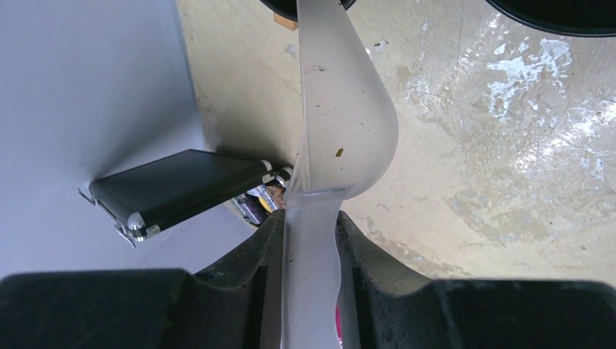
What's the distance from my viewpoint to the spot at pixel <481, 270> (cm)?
39
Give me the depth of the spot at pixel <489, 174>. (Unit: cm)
28
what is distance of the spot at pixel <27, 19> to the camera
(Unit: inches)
12
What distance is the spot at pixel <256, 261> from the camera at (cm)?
9
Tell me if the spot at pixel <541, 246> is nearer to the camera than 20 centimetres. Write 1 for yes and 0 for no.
0
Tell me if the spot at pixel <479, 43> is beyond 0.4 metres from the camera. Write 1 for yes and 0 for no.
0
